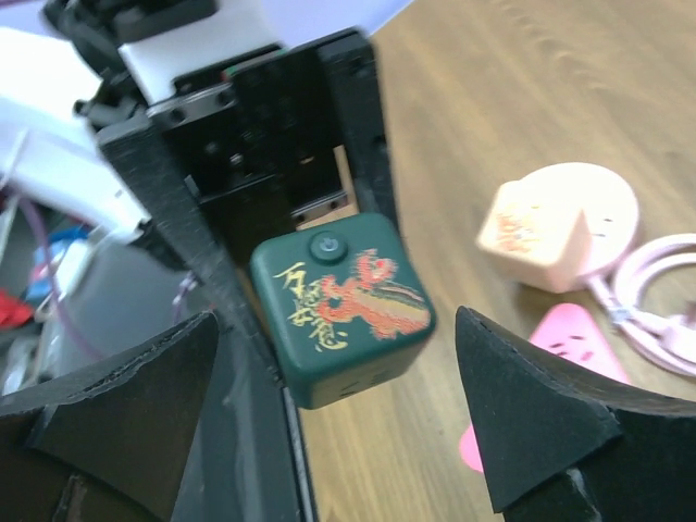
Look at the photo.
[request] If you subtract the horizontal image position of the beige square plug near (x=535, y=238) from that of the dark green cube plug near (x=346, y=303), measured from the left edge, is the result positive?
[reply] no
[request] In a depth visualization where nearer surfaces are drawn brighter, which would appear brighter, the dark green cube plug near (x=346, y=303) or the beige square plug near (x=535, y=238)?
[reply] the dark green cube plug
[request] If a person described the beige square plug near (x=535, y=238) as being to the left of the dark green cube plug near (x=346, y=303) here, did they get it right?
[reply] no
[request] Leaving out the nearer of the dark green cube plug near (x=346, y=303) and the beige square plug near (x=535, y=238) to the camera, is the dark green cube plug near (x=346, y=303) the one left?
[reply] no
